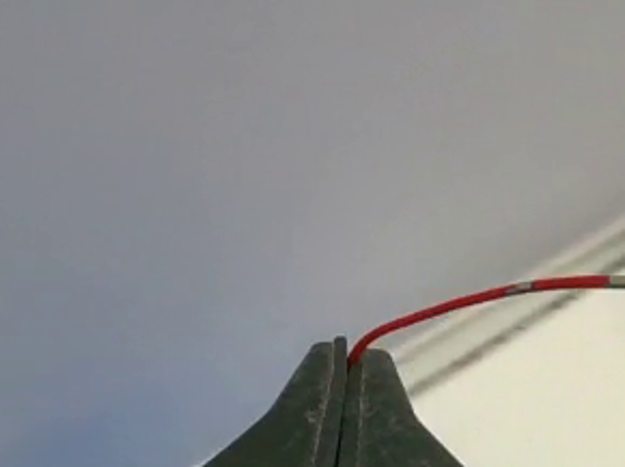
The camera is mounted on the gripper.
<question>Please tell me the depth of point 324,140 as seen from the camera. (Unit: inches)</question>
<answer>17.4</answer>
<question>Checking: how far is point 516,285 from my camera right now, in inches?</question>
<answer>24.4</answer>
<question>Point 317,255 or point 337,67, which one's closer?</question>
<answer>point 337,67</answer>
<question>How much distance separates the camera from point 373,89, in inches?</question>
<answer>17.2</answer>
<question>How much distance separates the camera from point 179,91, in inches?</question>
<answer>15.1</answer>
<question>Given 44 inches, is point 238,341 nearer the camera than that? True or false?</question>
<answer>true</answer>
